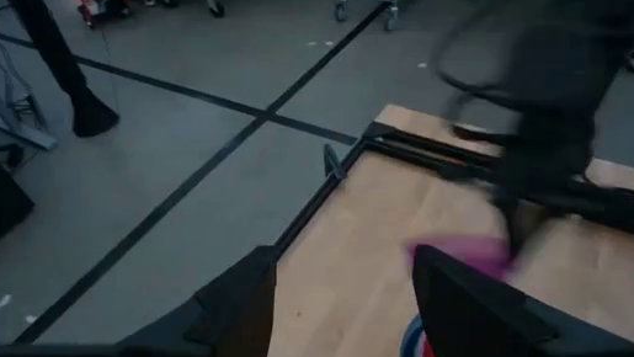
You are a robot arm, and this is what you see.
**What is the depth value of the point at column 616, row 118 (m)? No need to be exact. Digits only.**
2.1

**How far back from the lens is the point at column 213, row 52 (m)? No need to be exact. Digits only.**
2.9

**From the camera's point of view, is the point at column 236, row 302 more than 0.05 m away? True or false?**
True.

